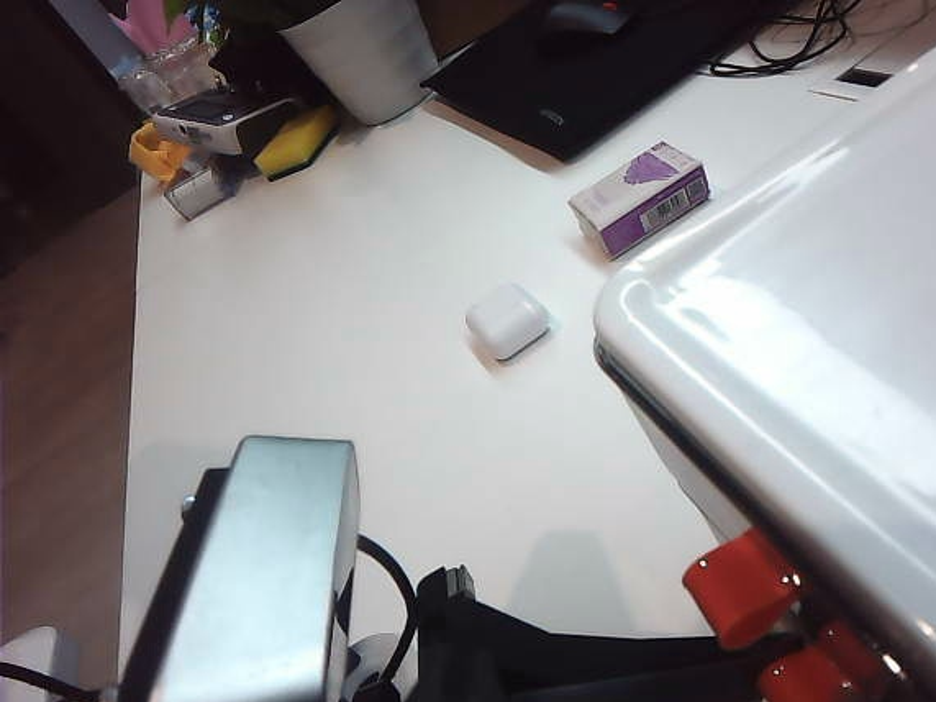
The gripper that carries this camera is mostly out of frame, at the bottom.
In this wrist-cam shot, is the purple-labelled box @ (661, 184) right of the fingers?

yes

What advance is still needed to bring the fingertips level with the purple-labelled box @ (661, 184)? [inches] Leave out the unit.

15.1

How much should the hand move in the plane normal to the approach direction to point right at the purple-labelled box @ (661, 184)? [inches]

3.0 to the right, 1.8 down

